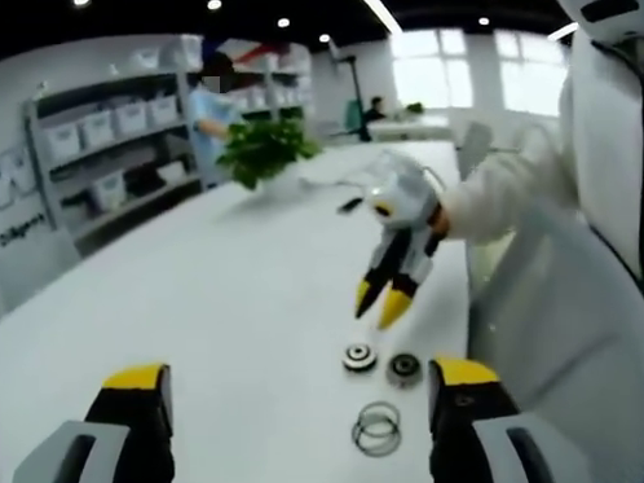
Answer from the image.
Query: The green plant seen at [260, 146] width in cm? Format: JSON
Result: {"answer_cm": 27.9}
